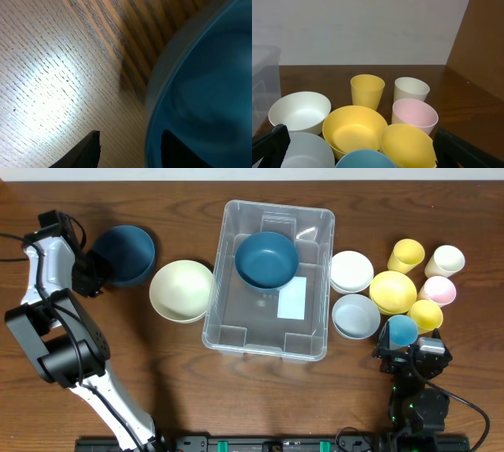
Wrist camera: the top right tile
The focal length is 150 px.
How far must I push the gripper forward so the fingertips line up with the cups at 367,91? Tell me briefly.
Approx. 20.5 centimetres.
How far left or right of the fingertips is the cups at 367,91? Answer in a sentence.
I'd say 1.6 centimetres to the right.
